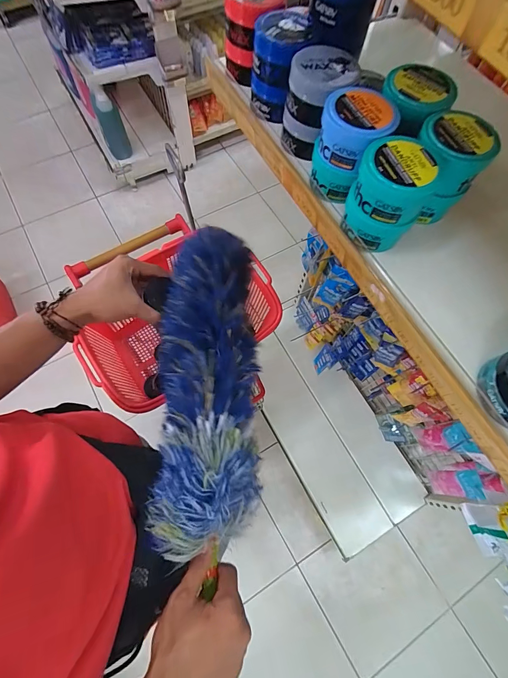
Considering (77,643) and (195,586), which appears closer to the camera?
(77,643)

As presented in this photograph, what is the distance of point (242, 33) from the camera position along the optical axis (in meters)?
0.378

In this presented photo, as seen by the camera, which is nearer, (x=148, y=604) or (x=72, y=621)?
(x=72, y=621)

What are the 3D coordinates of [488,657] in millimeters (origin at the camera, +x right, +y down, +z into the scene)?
(965, 1309, 1342)

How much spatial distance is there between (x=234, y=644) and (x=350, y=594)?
1.160m

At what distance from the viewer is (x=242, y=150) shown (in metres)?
2.151

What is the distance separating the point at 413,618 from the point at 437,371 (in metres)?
1.350

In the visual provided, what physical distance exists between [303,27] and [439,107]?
0.580ft

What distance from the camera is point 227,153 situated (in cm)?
214.4

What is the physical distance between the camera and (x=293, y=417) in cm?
128.1

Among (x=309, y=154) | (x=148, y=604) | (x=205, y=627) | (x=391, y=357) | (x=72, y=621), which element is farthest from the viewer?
(x=391, y=357)

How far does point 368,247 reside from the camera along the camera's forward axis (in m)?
0.332

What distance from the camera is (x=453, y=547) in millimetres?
1284

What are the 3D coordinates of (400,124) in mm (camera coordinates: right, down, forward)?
(134, -196, 298)

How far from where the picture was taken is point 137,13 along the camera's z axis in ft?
4.376

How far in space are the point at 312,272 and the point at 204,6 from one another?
137.6cm

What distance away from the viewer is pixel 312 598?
1227mm

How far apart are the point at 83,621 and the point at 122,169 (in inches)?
79.42

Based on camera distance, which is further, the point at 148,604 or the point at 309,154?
the point at 148,604

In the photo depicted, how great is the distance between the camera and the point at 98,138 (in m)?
2.051

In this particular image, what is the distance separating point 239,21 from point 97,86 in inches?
61.02

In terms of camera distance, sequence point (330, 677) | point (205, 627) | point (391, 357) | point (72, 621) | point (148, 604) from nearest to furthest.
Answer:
1. point (72, 621)
2. point (205, 627)
3. point (148, 604)
4. point (391, 357)
5. point (330, 677)

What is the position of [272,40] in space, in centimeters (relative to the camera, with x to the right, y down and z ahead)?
(2.0, -31.3, 34.2)
